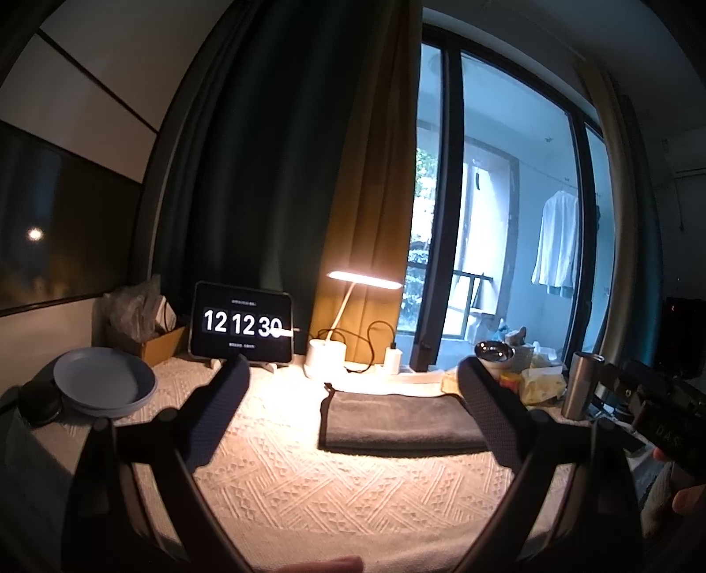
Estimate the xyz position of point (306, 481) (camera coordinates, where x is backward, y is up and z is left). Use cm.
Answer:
(-26.3, -24.1, 5.4)

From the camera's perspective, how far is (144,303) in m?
0.419

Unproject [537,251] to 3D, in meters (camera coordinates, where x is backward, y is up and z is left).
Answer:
(-1.926, 0.286, -1.619)

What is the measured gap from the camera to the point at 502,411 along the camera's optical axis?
0.072 metres

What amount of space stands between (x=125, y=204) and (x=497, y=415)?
27.59 inches

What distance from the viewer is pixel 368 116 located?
61.7 centimetres

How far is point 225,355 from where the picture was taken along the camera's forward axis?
54.9 cm

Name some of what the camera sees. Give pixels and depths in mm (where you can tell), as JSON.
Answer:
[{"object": "tablet clock", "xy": [242, 326], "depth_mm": 596}, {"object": "lit lamp", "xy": [326, 352], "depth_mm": 634}, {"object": "blue plate", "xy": [103, 388]}, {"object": "grey towel", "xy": [397, 420], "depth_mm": 440}, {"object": "cream patterned tablecloth", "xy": [287, 475], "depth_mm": 266}]

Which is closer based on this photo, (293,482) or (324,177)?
(293,482)

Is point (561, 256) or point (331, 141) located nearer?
point (331, 141)

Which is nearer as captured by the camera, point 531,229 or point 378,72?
point 378,72

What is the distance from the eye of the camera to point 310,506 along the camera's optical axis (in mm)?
221

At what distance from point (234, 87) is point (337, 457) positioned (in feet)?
2.917

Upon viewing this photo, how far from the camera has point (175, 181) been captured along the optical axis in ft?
1.791

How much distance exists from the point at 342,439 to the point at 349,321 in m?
0.383

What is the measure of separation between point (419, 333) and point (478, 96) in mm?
1432

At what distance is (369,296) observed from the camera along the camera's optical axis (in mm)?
704

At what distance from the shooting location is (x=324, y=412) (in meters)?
0.442
